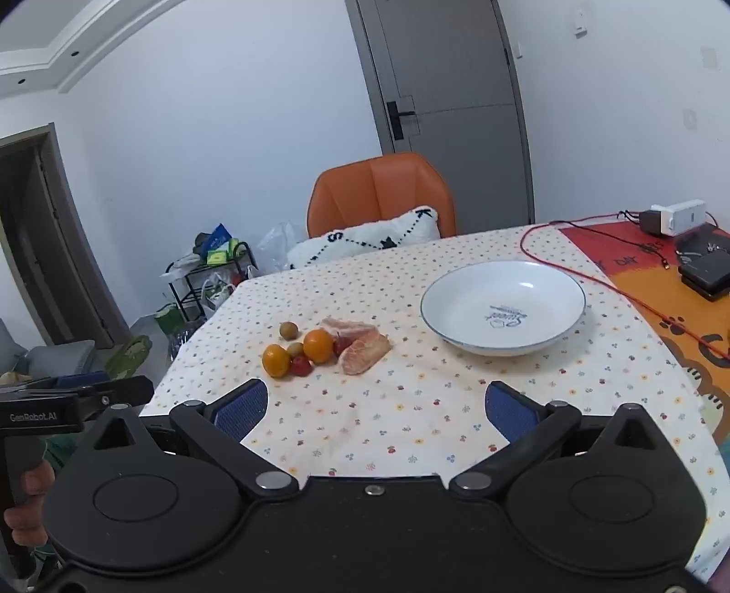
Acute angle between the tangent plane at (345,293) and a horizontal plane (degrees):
0 deg
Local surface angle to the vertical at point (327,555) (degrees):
67 deg
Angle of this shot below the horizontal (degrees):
26 deg
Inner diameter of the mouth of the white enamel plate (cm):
19.4 centimeters
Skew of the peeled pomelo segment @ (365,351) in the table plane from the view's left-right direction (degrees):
41 deg
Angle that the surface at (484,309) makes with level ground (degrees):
3 deg
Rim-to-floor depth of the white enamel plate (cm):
3.2 centimeters
